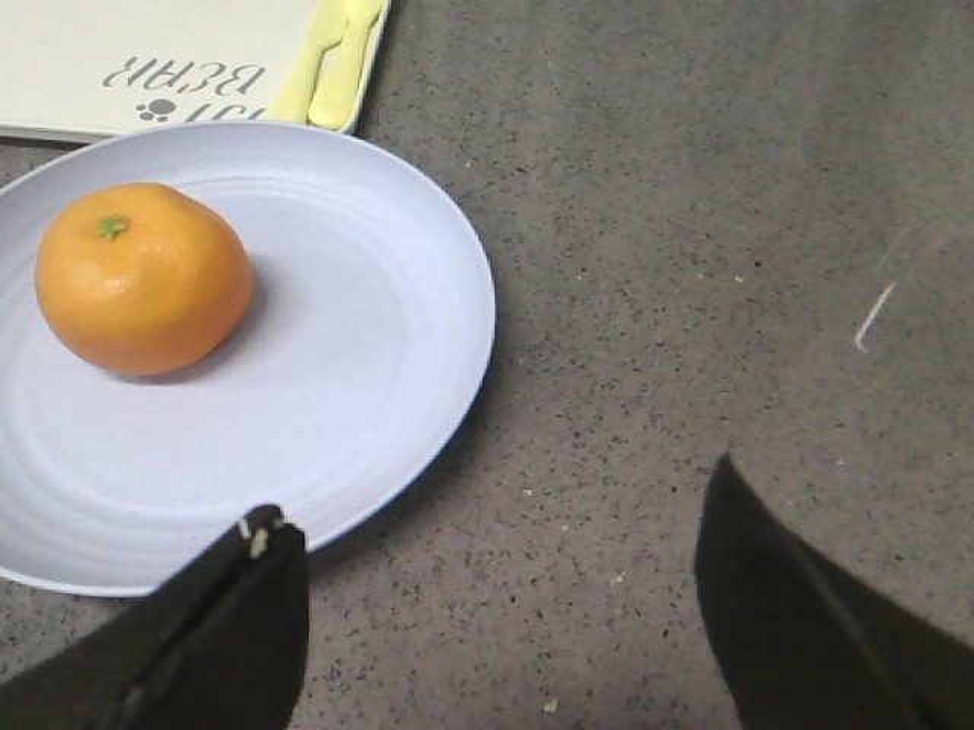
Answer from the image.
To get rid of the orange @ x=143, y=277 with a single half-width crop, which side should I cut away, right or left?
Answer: left
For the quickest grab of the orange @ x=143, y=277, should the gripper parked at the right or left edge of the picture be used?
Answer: left
